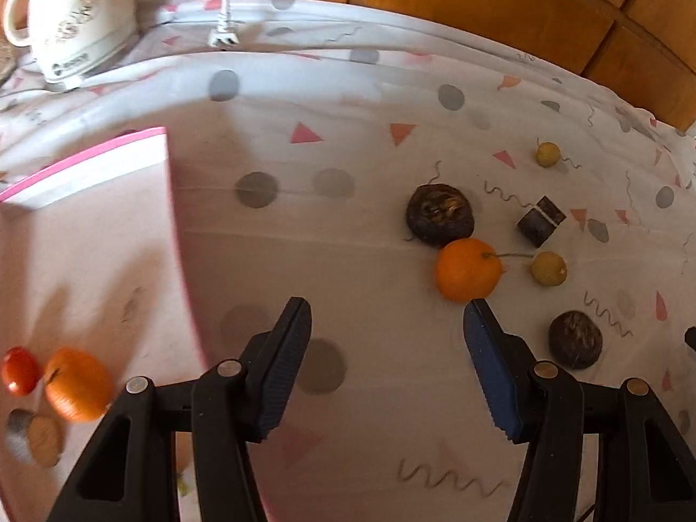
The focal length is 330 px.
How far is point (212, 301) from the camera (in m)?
0.16
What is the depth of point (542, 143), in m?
0.31
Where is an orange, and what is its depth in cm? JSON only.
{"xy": [467, 263], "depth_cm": 18.5}
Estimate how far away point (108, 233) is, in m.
0.16
